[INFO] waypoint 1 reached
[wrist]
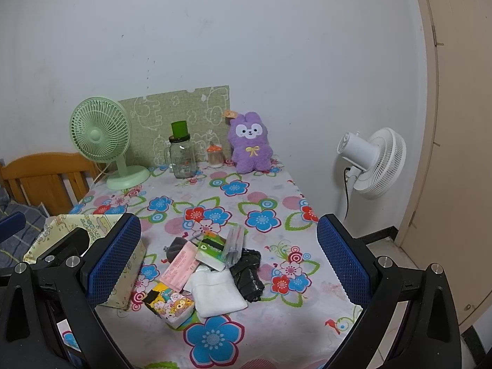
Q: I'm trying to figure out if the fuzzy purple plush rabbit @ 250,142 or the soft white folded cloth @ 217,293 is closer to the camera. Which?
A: The soft white folded cloth
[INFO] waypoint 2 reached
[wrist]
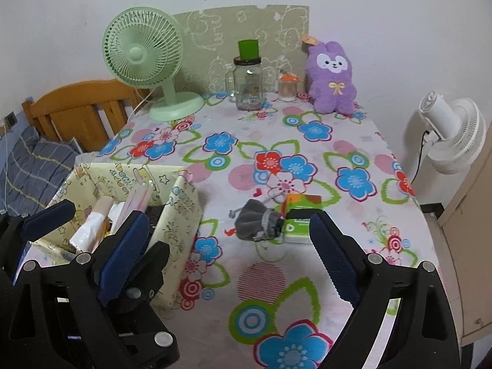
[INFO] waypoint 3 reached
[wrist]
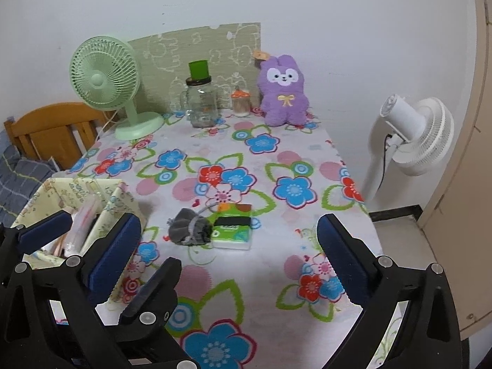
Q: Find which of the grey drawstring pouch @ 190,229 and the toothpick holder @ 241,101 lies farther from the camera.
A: The toothpick holder
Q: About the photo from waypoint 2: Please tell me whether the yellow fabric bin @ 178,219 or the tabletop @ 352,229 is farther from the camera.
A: The tabletop
